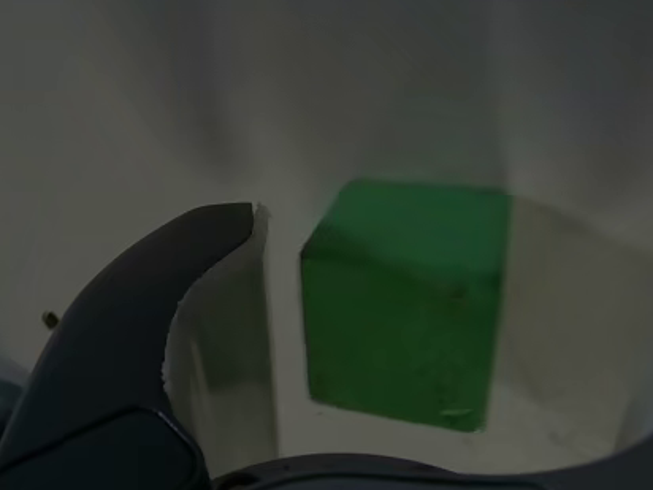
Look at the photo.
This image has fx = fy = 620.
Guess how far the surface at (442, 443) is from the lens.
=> 19.5 centimetres
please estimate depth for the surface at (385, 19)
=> 14.2 centimetres
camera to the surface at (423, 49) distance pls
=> 14.2 centimetres
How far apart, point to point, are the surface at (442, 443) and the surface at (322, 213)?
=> 8.4 centimetres
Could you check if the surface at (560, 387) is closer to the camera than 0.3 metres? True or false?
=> true
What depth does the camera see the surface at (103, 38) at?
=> 16.2 centimetres
